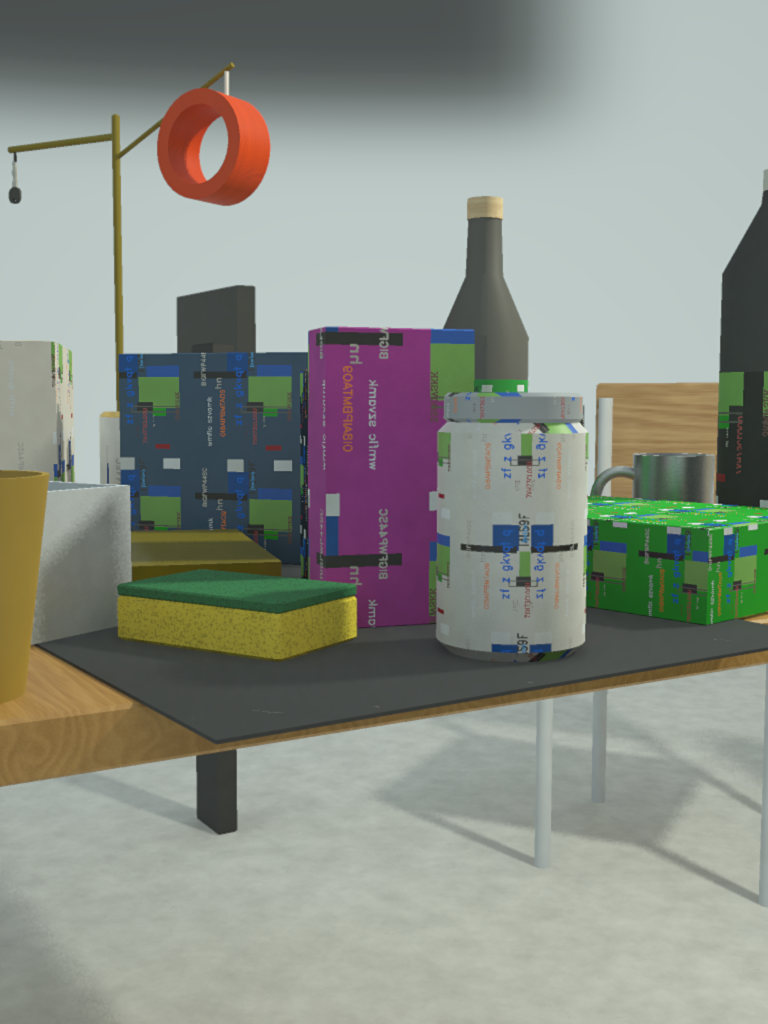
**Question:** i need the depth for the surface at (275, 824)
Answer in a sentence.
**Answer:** The surface at (275, 824) sits about 230.3 centimeters away.

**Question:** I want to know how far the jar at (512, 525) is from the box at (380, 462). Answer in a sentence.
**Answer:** The distance is about 12.0 centimeters.

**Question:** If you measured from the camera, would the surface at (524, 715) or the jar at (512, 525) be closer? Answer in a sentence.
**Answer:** The jar at (512, 525) sits closer.

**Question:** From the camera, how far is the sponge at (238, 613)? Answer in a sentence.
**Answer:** The sponge at (238, 613) sits about 60.4 centimeters away.

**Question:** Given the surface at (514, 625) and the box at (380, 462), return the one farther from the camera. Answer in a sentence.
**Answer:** The box at (380, 462) is the more distant one.

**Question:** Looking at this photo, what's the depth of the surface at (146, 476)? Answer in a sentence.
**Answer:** That's 98.5 centimeters.

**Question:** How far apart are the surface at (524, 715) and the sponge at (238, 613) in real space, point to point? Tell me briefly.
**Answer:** Roughly 259.2 centimeters.

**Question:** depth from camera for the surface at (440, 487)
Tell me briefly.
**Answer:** About 61.3 centimeters from the camera.

